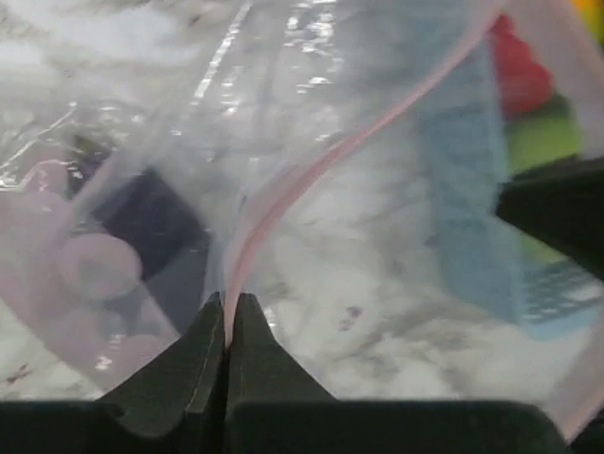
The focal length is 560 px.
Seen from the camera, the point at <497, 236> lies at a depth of 357 mm.
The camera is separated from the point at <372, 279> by 406 mm.
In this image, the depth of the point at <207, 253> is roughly 346 mm.
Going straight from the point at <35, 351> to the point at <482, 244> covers 285 mm.
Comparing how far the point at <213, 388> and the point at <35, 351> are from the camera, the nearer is the point at <213, 388>.
